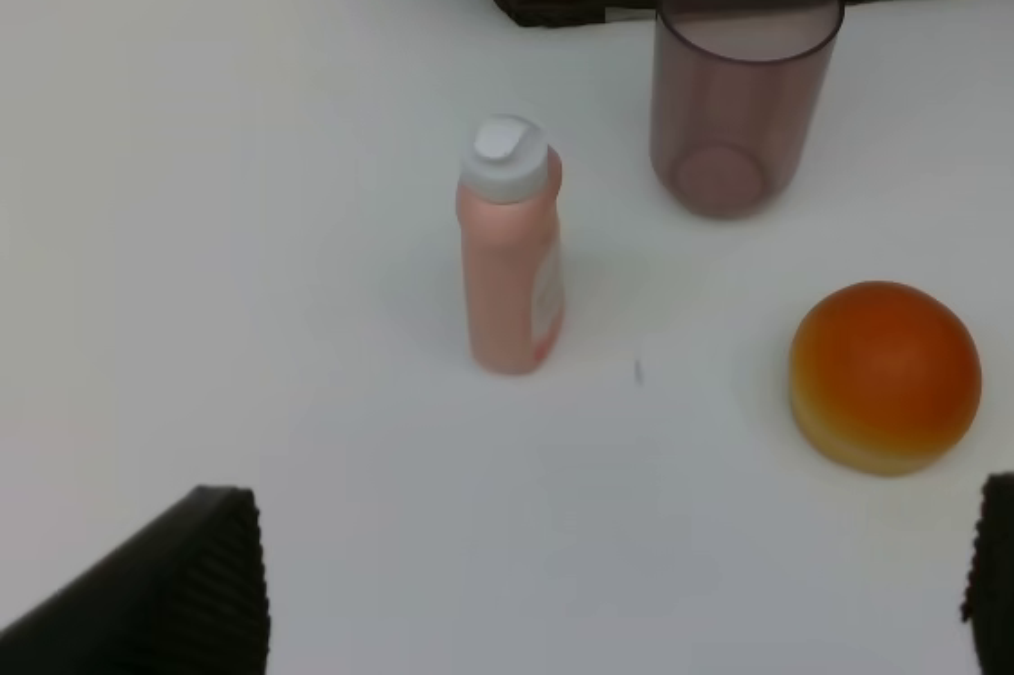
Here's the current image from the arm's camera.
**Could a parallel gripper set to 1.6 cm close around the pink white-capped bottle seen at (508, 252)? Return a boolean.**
false

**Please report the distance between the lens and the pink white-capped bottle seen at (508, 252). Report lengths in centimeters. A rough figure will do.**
35

